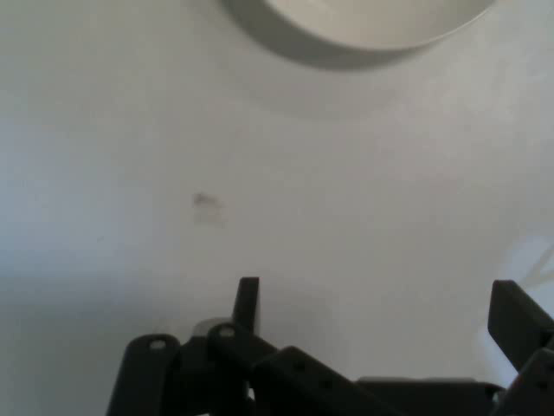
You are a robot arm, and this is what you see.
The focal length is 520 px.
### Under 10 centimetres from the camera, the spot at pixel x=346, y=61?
no

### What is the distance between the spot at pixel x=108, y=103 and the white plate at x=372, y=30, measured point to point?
Looks like 155 millimetres.

